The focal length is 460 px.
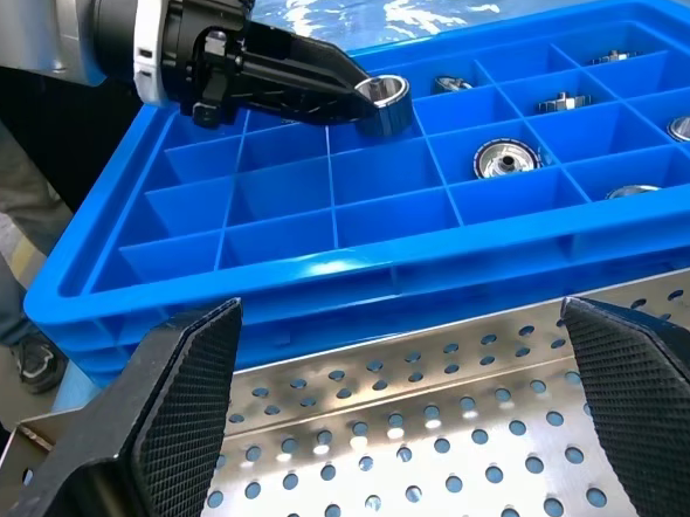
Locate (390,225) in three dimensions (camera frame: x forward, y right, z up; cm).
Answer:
(22.0, 2.1, 1.6)

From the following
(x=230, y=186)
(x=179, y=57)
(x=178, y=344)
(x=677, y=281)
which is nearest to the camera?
(x=178, y=344)

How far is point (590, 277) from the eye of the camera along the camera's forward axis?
0.18 m

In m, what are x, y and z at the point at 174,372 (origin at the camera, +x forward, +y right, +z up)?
(0.069, -0.026, -0.017)

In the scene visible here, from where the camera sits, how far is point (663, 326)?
0.08 metres

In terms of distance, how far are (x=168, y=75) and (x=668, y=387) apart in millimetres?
218

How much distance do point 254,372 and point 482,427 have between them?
0.290ft

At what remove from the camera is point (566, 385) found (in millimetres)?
178

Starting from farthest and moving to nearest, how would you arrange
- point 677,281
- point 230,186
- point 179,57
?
point 230,186 > point 179,57 > point 677,281

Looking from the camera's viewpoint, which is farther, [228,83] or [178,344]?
[228,83]

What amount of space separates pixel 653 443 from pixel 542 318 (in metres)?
0.10

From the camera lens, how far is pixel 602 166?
208mm

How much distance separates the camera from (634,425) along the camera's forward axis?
7.6 centimetres

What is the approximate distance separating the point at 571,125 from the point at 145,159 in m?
0.24

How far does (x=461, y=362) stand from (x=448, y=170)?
0.12 m

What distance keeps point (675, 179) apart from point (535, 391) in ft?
0.39

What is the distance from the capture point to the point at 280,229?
218 millimetres

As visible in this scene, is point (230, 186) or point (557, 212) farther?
point (230, 186)

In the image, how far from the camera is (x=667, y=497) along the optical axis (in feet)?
0.22

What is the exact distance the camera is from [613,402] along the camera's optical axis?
0.08 meters

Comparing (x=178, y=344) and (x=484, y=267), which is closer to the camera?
(x=178, y=344)

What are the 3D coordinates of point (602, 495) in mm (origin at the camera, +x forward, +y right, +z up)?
(151, 86, -79)

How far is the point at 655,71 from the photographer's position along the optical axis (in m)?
0.27
